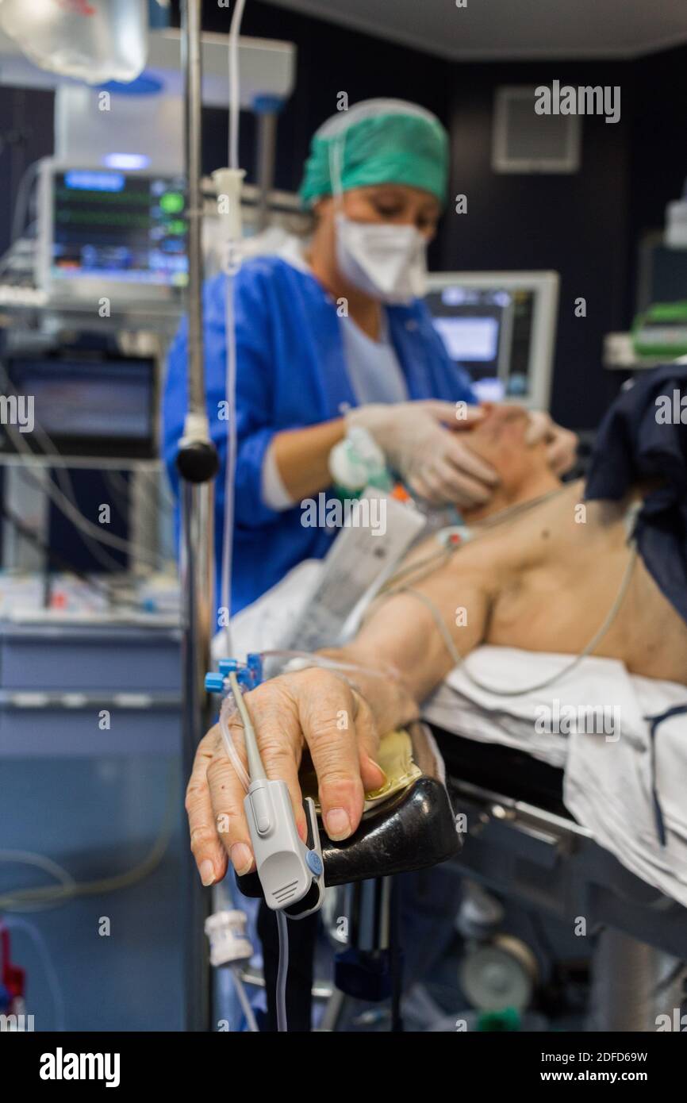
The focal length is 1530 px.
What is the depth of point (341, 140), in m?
2.160
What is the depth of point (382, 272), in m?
2.189
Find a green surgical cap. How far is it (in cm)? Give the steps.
Location: (378, 150)
Edge pixels: (308, 159), (448, 140)
Size in pixels = √((448 - 308)² + (159 - 140)²) = 141 px
Physical size ≈ 19.9 cm
Distance from the camera = focal length · physical size / size in pixels = 1530 · 19.9 / 141 = 215.9 cm
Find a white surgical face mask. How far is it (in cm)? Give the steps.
Location: (381, 258)
Edge pixels: (336, 231), (424, 285)
Size in pixels = √((424 - 336)² + (285 - 231)²) = 103 px
Physical size ≈ 14.9 cm
Distance from the camera = focal length · physical size / size in pixels = 1530 · 14.9 / 103 = 221.3 cm
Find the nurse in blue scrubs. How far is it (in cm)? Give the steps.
Location: (339, 347)
Edge pixels: (234, 611), (401, 104)
Size in pixels = √((401 - 234)² + (611 - 104)²) = 534 px
Physical size ≈ 75.3 cm
Distance from the camera = focal length · physical size / size in pixels = 1530 · 75.3 / 534 = 215.7 cm
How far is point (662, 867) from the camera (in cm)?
156.3
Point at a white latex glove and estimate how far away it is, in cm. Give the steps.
Location: (430, 449)
Edge pixels: (361, 406), (491, 495)
Size in pixels = √((491 - 361)² + (495 - 406)²) = 158 px
Physical size ≈ 20.2 cm
Distance from the camera = focal length · physical size / size in pixels = 1530 · 20.2 / 158 = 195.6 cm
